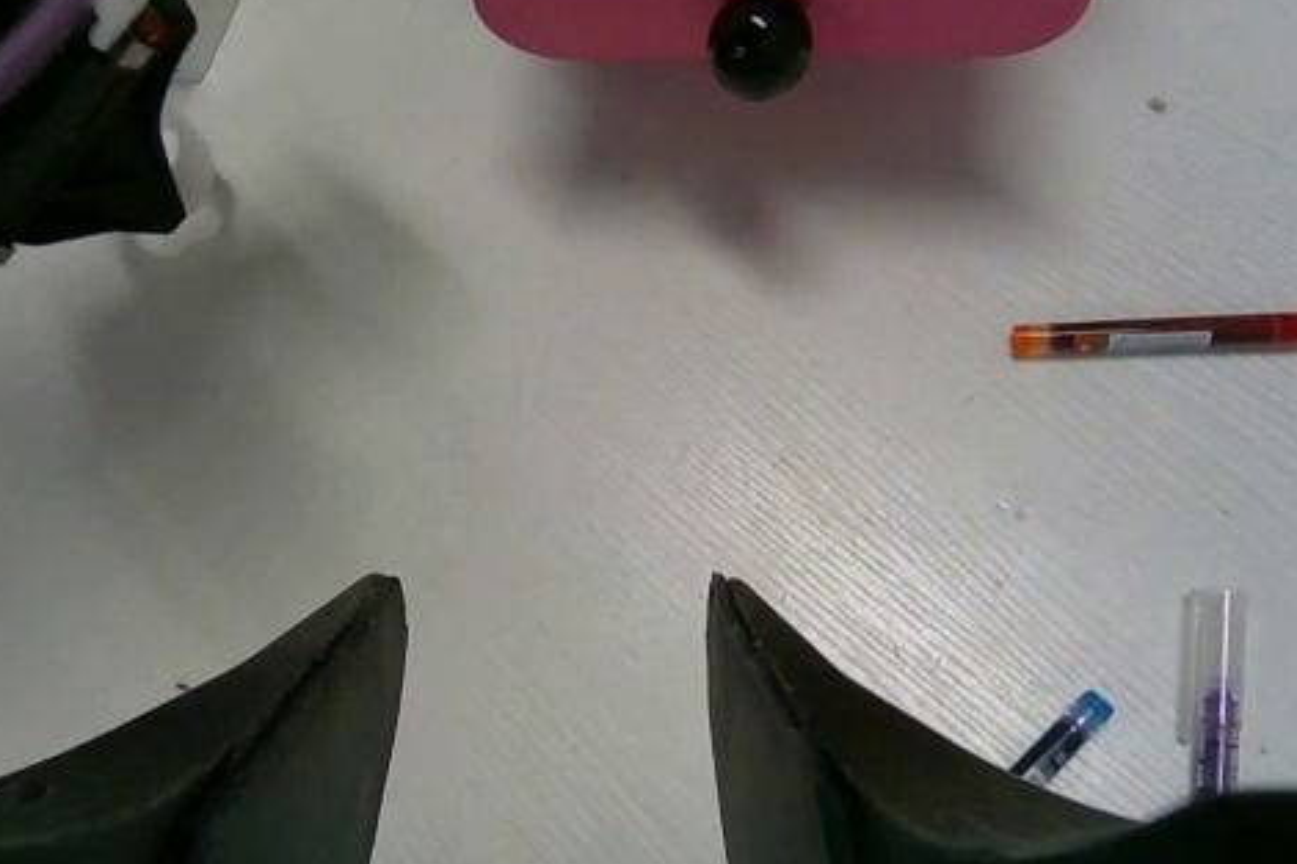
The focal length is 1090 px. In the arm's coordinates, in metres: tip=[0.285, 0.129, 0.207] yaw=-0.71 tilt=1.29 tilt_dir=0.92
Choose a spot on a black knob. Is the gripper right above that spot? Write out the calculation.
Black knob: pixel (760, 37)
Where the gripper would land: (705, 782)
Offset right in the image ≈ 0.031 m
Offset up in the image ≈ 0.191 m
Image right, in the arm's axes = (cos(yaw), sin(yaw)) = (cos(-0.71), sin(-0.71)) = (0.758, -0.652)
Image up, in the arm's axes = (-sin(yaw), cos(yaw)) = (0.652, 0.758)
Move = offset right * image right + offset up * image up = 0.031 * (0.758, -0.652) + 0.191 * (0.652, 0.758) = (0.148, 0.125) m
New position = tip + move = (0.285, 0.129) + (0.148, 0.125) = (0.433, 0.254) m
Length of the move = sqrt(0.148^2 + 0.125^2) = 0.194 m
Lined up (within 0.02 m)? 0.194 >= 0.02, so no
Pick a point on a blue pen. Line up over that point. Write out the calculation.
Blue pen: pixel (1080, 721)
Where the gripper would land: (705, 782)
Offset right in the image ≈ 0.107 m
Offset up in the image ≈ 0.014 m
Image right, in the arm's axes = (cos(yaw), sin(yaw)) = (cos(-0.71), sin(-0.71)) = (0.758, -0.652)
Image up, in the arm's axes = (-sin(yaw), cos(yaw)) = (0.652, 0.758)
Move = offset right * image right + offset up * image up = 0.107 * (0.758, -0.652) + 0.014 * (0.652, 0.758) = (0.090, -0.059) m
New position = tip + move = (0.285, 0.129) + (0.090, -0.059) = (0.375, 0.070) m
Length of the move = sqrt(0.090^2 + (-0.059)^2) = 0.108 m
Lined up already (within 0.02 m)? 0.108 >= 0.02, so no
